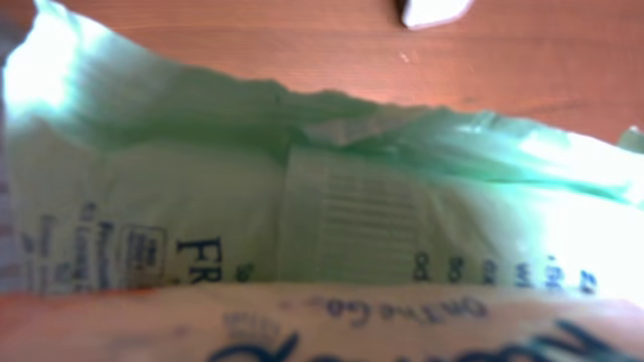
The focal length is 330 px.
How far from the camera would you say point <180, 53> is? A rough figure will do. Approx. 41 centimeters.
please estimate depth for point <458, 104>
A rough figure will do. Approx. 45 centimeters.
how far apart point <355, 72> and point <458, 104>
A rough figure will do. Approx. 15 centimeters.
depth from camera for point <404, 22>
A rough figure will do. Approx. 45 centimeters.
